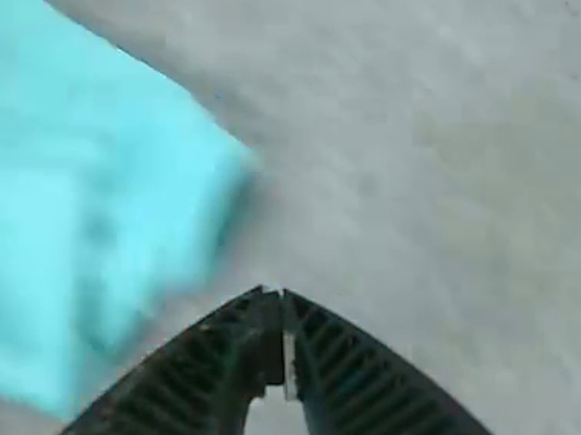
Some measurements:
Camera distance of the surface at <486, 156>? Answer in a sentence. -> From the viewpoint of this photo, the surface at <486, 156> is 11.4 inches away.
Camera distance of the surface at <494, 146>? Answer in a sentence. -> From the viewpoint of this photo, the surface at <494, 146> is 11.4 inches away.
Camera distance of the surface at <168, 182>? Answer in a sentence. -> From the viewpoint of this photo, the surface at <168, 182> is 10.4 inches away.
